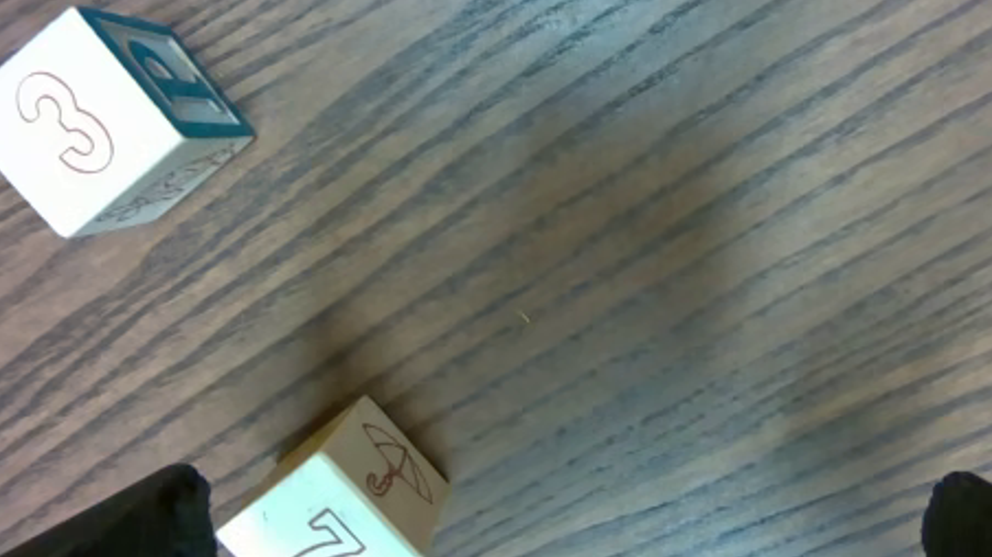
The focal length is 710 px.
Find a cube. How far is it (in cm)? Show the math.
Location: (102, 119)
Edges: (21, 192), (184, 53)
Apparent size = sqrt((184 - 21)^2 + (192 - 53)^2) = 214 px
Real size ≈ 3.9 cm
Depth = focal length * real size / apparent size = 710 * 3.9 / 214 = 12.9 cm
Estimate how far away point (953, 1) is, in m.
0.148
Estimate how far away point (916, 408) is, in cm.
16.4
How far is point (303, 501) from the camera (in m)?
0.136
